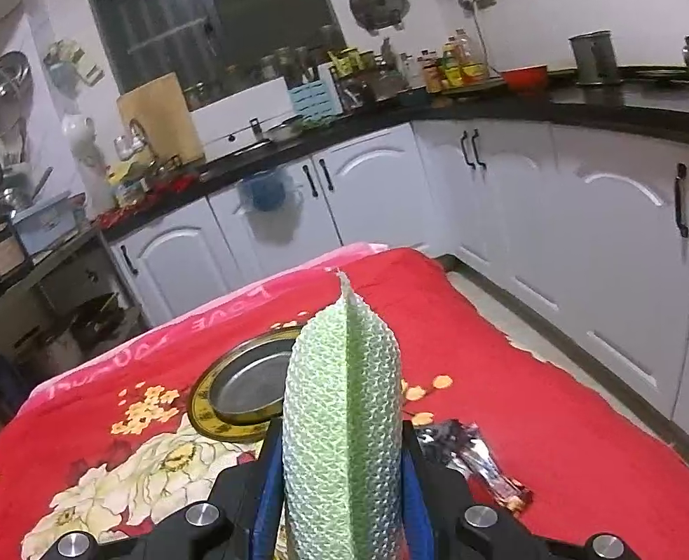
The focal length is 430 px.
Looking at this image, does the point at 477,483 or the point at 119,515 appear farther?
the point at 119,515

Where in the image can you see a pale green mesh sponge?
(345,484)

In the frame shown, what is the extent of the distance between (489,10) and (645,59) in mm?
851

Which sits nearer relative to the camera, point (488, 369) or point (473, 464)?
point (473, 464)

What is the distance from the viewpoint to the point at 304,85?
194.5cm

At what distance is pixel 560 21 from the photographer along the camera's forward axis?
3.876ft

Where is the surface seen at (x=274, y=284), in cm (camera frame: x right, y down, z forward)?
(-12.4, 0.7, 75.8)

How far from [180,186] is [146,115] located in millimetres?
623

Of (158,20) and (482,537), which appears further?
(158,20)

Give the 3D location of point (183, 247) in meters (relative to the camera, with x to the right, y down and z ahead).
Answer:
(-0.601, -0.130, 1.542)

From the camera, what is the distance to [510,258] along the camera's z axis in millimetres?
1276

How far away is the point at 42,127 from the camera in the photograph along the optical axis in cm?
145.1

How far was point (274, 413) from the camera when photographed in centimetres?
40.6

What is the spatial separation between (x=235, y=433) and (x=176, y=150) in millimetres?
1807

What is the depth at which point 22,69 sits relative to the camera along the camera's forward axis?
127.2cm

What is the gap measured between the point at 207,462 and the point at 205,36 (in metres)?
2.169

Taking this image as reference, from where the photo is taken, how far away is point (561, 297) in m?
1.049

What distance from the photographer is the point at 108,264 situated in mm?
1449
